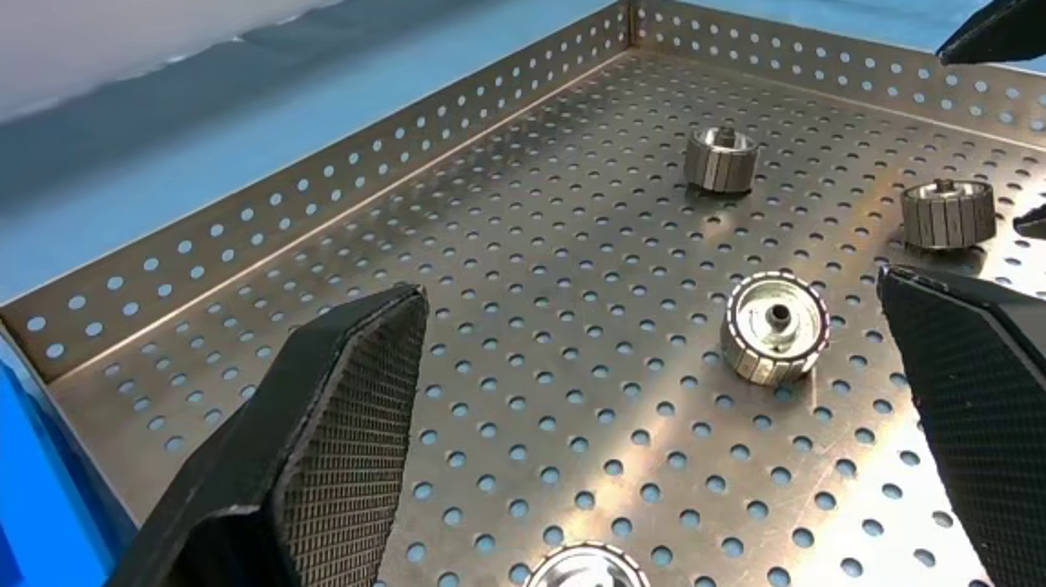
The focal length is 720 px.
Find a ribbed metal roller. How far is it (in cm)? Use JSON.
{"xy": [950, 214], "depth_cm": 28.7}
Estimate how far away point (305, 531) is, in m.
0.07
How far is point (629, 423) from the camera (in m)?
0.24
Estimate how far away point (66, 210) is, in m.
0.38
